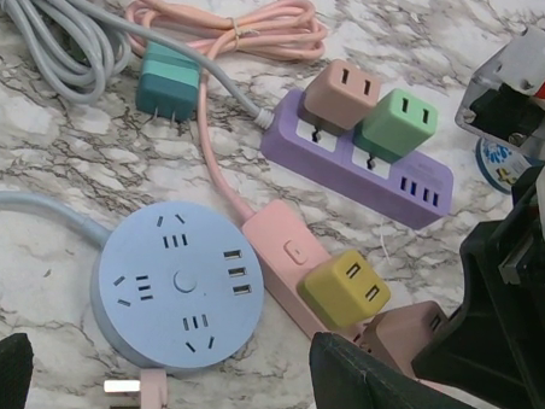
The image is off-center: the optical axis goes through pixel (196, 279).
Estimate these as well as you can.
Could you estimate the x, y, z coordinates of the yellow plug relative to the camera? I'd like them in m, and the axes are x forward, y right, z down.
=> 0.314, 0.088, 0.007
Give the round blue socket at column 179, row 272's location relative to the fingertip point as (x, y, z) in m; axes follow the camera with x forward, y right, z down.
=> 0.176, -0.004, -0.023
